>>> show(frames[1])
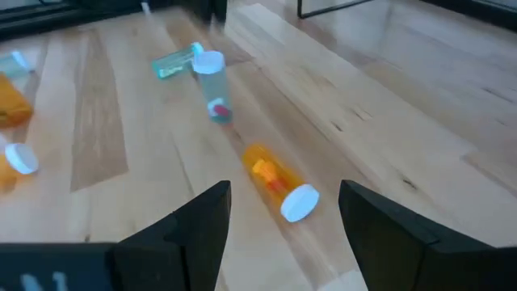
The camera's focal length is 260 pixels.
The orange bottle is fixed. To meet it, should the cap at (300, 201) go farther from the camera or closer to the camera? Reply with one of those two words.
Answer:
Farther.
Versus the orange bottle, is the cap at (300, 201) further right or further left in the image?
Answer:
Right.
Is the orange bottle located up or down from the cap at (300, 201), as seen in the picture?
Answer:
Up.
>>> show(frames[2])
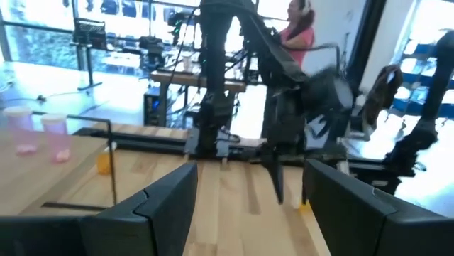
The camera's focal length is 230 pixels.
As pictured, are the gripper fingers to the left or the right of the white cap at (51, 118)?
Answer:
Right.
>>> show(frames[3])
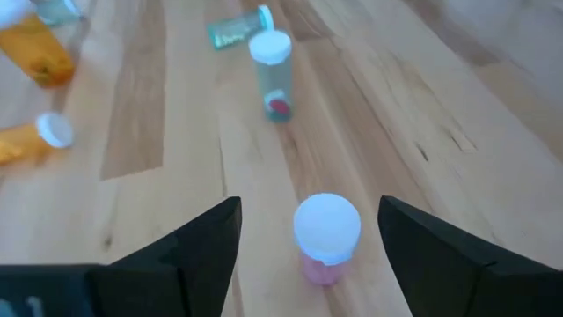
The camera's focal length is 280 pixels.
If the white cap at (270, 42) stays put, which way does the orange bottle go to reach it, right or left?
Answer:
Right.
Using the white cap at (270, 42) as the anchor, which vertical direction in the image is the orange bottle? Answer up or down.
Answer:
Down.
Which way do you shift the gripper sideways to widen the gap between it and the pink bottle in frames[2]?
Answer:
Right.
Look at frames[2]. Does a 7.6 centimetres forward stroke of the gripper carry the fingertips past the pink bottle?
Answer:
No.
